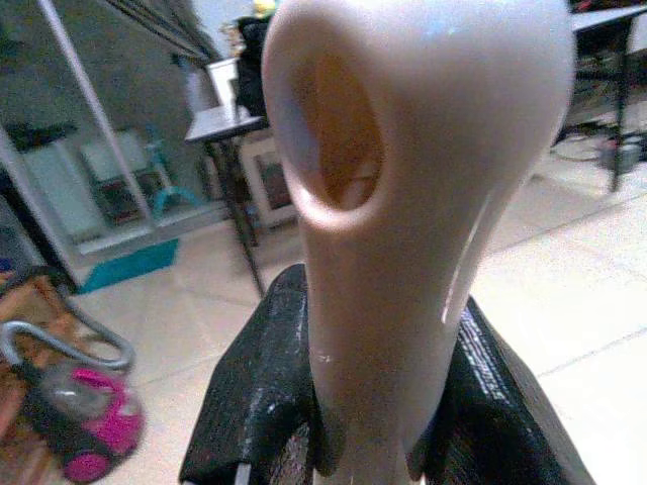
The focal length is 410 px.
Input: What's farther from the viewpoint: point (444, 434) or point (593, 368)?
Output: Point (593, 368).
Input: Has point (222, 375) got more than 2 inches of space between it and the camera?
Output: Yes.
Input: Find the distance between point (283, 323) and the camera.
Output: 2.5 inches.
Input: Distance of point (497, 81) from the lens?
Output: 1.7 inches.
